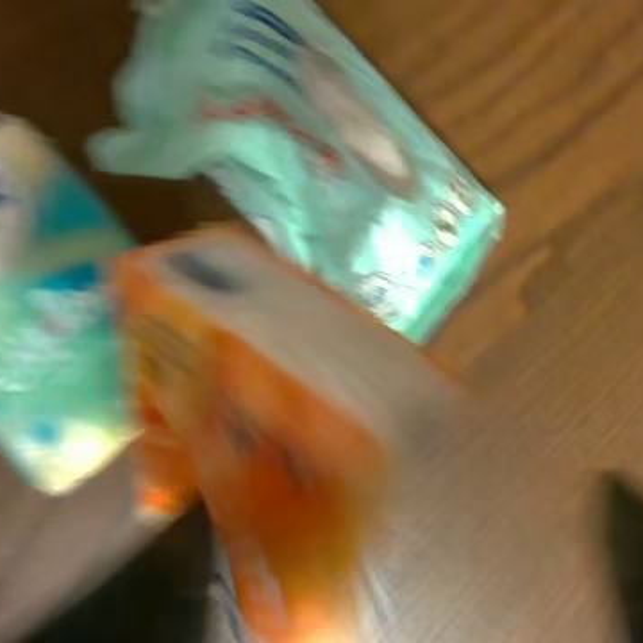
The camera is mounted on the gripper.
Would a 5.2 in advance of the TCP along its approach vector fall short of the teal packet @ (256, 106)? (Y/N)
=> N.
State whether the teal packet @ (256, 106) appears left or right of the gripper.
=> Left.
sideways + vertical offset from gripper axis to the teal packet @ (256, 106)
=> 1.4 in left, then 2.3 in up.
